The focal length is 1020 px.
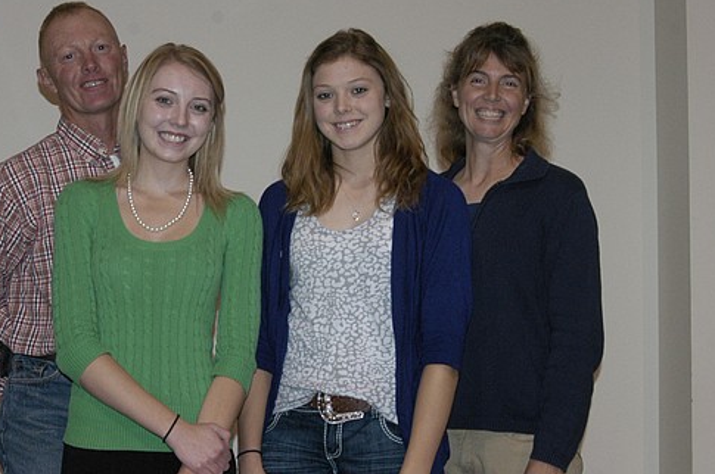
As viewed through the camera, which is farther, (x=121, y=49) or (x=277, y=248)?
(x=121, y=49)

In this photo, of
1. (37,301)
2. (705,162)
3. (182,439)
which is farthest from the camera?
(705,162)

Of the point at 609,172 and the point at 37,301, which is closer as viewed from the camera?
the point at 37,301

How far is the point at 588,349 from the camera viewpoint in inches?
88.3

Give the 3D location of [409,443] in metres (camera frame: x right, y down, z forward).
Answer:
(0.09, 0.38, 1.90)

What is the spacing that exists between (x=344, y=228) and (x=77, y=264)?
1.70 ft

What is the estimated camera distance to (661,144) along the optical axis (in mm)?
3321

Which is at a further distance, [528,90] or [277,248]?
[528,90]

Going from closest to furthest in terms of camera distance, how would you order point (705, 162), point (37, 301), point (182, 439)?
point (182, 439) < point (37, 301) < point (705, 162)

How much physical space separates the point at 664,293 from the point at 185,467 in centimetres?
199

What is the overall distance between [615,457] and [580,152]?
993 mm

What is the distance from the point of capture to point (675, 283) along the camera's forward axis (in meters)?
3.21

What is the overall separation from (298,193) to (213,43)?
4.57 feet

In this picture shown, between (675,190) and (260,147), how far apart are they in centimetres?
130

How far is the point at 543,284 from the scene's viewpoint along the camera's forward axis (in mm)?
2285

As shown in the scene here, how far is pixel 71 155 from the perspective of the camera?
238 cm

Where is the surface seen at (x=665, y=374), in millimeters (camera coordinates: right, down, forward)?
(967, 433, 3294)

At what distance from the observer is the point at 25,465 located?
87.9 inches

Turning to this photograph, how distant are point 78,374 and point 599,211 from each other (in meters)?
2.04

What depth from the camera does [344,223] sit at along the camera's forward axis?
202 centimetres

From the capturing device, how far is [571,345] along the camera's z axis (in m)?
2.23

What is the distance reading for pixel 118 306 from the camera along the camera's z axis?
1.86 m

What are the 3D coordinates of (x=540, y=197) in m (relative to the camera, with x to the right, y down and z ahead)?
(0.41, -0.09, 2.30)
